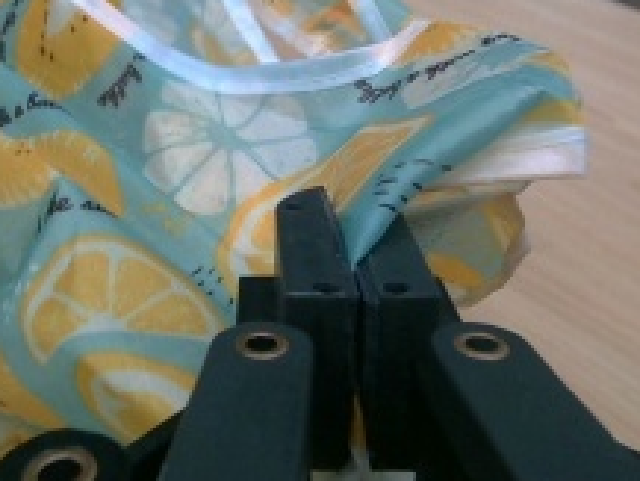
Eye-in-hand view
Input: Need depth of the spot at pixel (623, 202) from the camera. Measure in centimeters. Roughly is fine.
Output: 34 centimeters
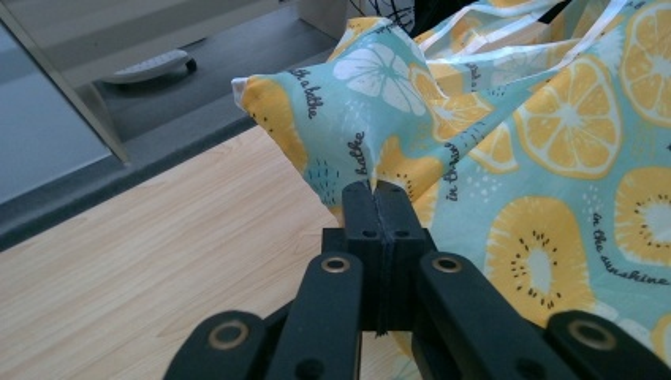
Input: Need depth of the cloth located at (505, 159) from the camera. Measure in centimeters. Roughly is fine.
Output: 14 centimeters
